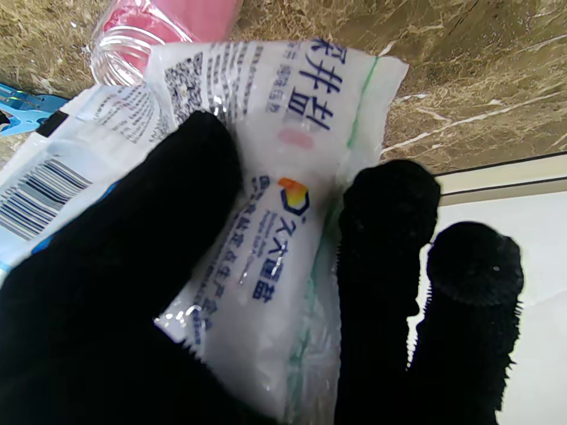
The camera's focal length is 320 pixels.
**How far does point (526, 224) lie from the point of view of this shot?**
16.8 in.

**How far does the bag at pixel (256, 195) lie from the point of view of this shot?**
3.0 in.

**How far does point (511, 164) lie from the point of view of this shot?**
16.0 in.

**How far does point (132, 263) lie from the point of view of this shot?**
2.3 in.

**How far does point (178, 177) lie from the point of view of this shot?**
2.7 in.

